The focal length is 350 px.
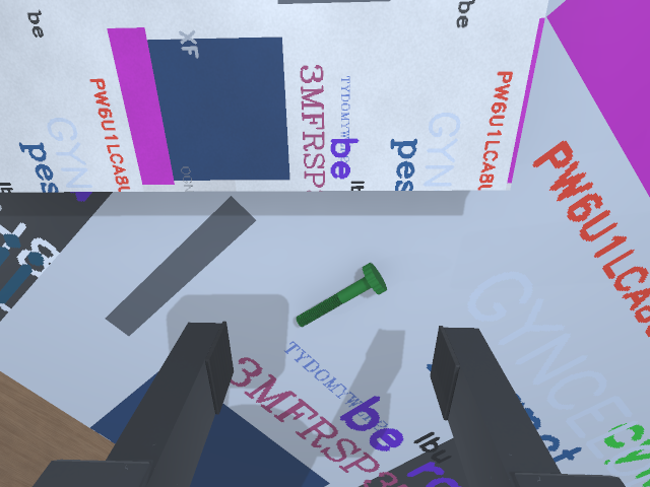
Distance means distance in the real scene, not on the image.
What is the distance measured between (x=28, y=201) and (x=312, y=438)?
0.626ft

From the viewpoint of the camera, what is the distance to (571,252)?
15.4cm

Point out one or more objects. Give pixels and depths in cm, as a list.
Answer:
- bolt (345,294): 15.6 cm

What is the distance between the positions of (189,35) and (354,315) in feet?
0.429

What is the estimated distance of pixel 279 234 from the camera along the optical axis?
6.13 inches

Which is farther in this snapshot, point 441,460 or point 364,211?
point 441,460

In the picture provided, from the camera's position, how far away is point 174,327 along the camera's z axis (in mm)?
179

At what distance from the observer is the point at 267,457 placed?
216 mm

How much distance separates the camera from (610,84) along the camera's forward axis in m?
0.127

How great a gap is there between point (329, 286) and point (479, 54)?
10.8 centimetres

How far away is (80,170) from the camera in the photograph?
0.408 feet

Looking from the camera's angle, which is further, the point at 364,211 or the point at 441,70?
the point at 364,211

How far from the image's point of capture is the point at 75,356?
0.621 ft

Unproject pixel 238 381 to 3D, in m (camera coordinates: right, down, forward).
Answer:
(-0.048, 0.076, 0.192)

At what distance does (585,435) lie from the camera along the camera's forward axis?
198 mm

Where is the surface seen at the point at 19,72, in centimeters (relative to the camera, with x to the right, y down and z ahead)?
(-9.8, -5.5, 11.2)

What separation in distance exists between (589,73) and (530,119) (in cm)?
2.3

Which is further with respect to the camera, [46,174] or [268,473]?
[268,473]
